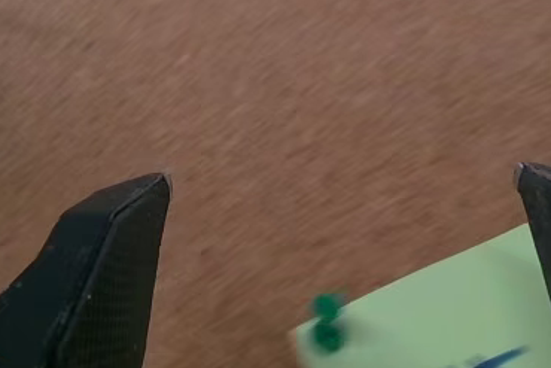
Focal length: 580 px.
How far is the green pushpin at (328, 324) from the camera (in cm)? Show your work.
Actual size ≈ 1.3 cm
Edge pixels: (328, 294), (328, 352)
Apparent size = 352 − 294 = 58 px
Distance from the camera = focal length × actual size / apparent size = 580 × 1.3 / 58 = 13.0 cm
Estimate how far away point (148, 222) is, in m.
0.090
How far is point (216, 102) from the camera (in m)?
0.186
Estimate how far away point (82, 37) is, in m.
0.221
